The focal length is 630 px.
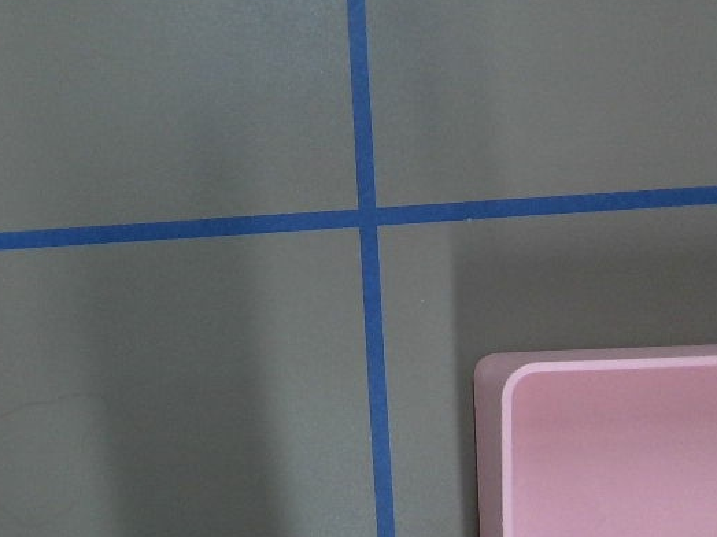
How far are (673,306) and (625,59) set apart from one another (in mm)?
139

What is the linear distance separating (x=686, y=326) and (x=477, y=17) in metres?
0.206

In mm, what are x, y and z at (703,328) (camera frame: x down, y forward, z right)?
(33, 357, 191)

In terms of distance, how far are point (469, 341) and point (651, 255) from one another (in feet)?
0.364

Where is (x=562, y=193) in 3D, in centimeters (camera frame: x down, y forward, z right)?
(-4.1, 35.6, 11.3)

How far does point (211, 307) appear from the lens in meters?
0.352

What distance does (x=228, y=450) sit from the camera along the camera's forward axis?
0.351 m

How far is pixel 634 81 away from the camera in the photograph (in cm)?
35.8

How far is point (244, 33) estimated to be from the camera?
1.158 feet

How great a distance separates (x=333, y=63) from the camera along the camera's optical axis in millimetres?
354

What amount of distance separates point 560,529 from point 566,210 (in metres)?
0.177

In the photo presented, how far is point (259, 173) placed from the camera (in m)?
0.353

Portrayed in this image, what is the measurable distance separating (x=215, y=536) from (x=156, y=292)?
0.142 metres

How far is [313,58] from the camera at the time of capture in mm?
354

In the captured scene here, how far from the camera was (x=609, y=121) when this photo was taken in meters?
0.357

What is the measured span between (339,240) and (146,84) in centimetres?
13.8

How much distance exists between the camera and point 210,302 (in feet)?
1.154

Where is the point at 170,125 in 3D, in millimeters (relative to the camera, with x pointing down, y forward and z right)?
(-80, 352, -105)
